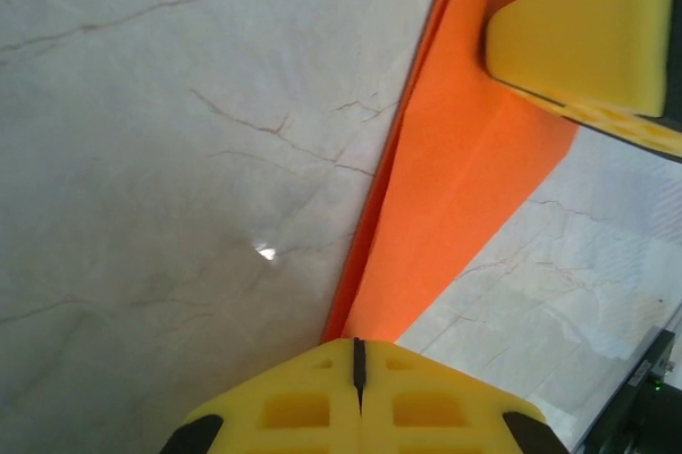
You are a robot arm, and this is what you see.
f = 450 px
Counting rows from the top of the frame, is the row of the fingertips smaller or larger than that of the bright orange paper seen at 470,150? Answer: Larger.
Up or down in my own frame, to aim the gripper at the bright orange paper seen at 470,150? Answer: Up.
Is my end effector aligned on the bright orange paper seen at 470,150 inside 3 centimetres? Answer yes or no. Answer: No.
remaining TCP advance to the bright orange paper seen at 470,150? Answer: 4.3 centimetres.
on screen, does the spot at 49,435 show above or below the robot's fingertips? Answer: Below.
